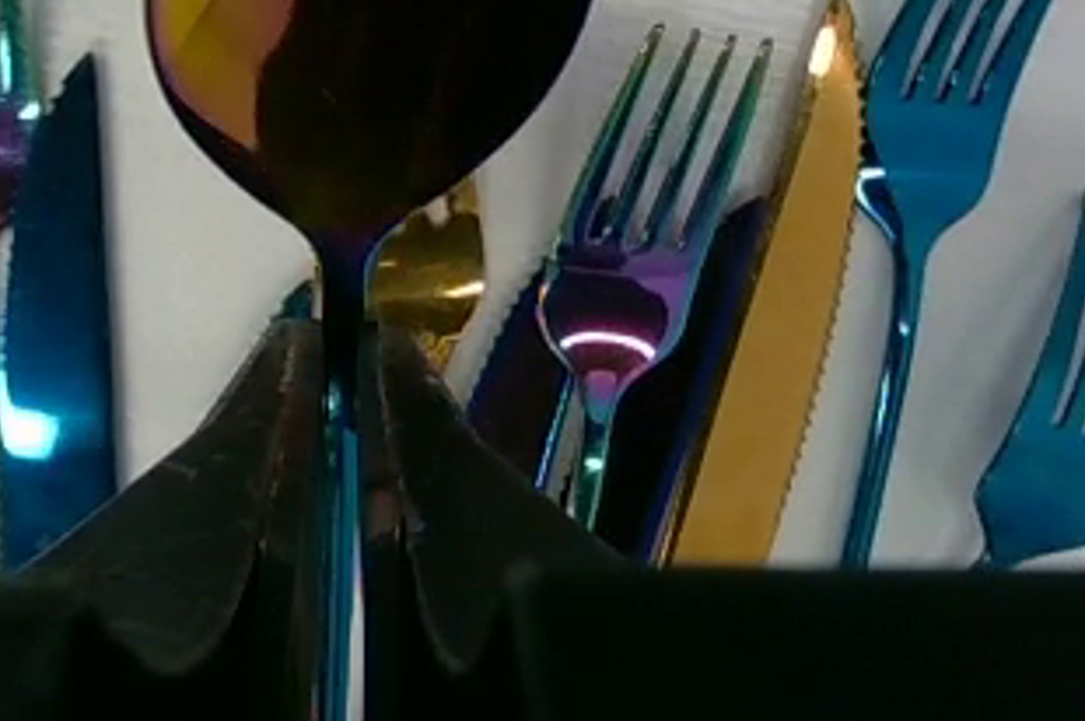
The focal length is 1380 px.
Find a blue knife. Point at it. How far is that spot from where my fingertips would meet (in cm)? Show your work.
Where the fingertips would meet: pixel (338, 356), depth: about 14.9 cm
Blue knife: pixel (50, 376), depth: about 21.5 cm
Forward = object depth - fingertip depth = 21.5 - 14.9 = 6.6 cm
Right of the fingertips: about -4.5 cm
Down from the fingertips: about 1.2 cm
Distance = sqrt(forward^2 + right^2 + down^2) = sqrt(6.6^2 + (-4.5)^2 + 1.2^2) = 8.1 cm
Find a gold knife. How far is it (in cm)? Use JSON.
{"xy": [726, 516], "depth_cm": 22.5}
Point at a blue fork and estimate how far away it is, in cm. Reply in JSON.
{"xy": [1062, 481], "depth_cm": 21.4}
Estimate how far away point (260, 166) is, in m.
0.132
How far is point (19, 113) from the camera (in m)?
0.204
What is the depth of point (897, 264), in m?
0.218
